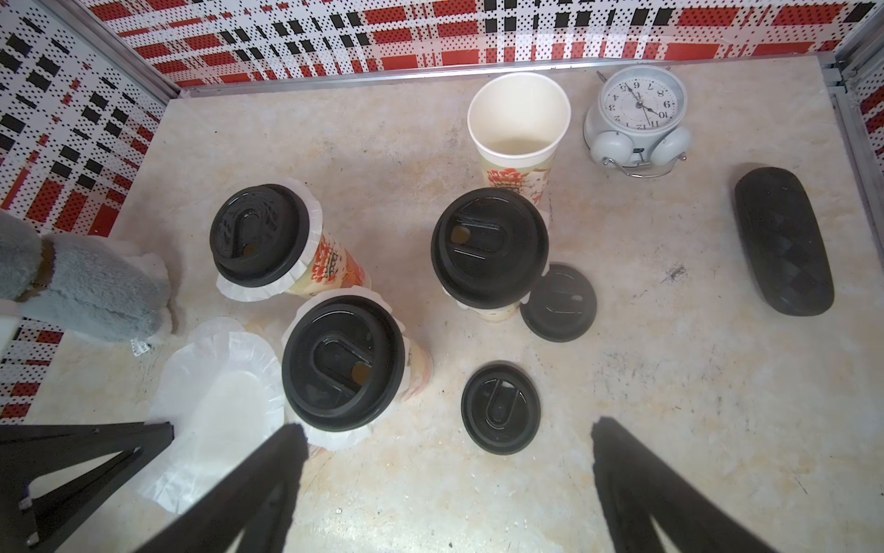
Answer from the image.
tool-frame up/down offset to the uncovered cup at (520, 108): up: 3.4 in
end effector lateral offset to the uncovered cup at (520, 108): right: 2.9 in
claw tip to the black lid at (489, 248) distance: 5.9 in
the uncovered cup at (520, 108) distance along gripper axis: 11.2 in
